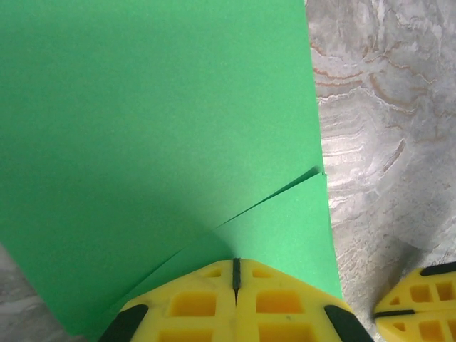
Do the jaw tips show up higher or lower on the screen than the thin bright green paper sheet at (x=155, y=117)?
lower
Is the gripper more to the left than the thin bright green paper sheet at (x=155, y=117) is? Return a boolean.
false
